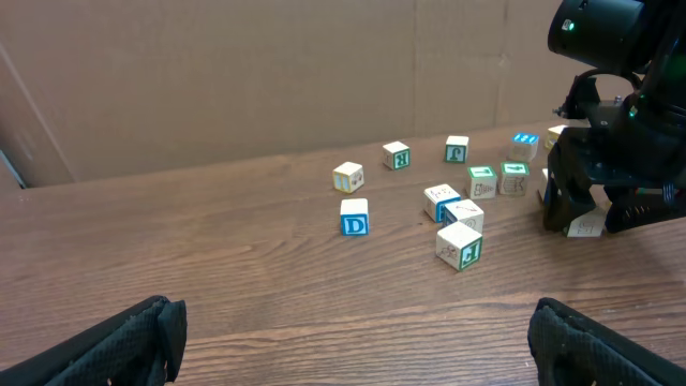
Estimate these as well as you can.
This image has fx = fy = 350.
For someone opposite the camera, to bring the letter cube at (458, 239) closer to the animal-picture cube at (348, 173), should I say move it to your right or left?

right

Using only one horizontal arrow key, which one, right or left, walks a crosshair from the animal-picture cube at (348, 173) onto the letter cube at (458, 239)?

right

